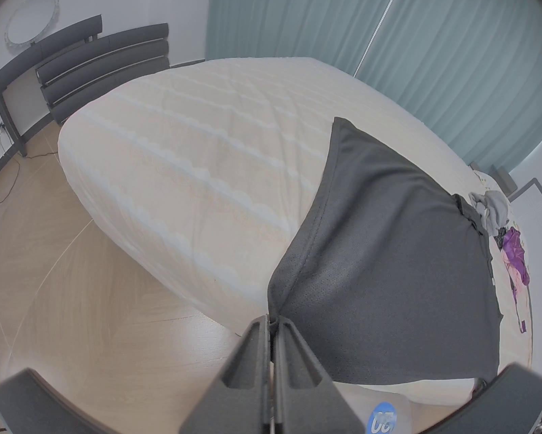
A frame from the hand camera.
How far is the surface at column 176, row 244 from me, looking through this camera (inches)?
Roughly 6.3 in from the viewpoint.
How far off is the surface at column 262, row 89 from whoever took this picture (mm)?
377 mm, roughly.
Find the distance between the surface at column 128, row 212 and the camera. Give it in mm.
Maybe 169 mm.
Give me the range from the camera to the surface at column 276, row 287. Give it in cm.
Maybe 13.8 cm.
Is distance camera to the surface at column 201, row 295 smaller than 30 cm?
Yes
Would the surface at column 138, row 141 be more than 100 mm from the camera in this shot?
Yes
